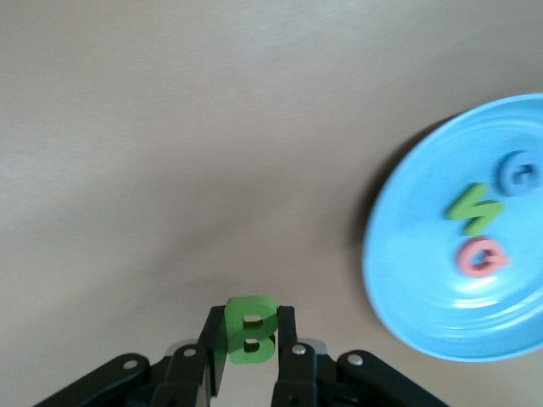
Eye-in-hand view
hey which is further back, point 356,278 or point 382,91 point 356,278
Of point 269,56 and the blue plate at pixel 424,279, which one is farther from the camera? the blue plate at pixel 424,279
how far apart the blue plate at pixel 424,279 and point 346,158 11.2cm
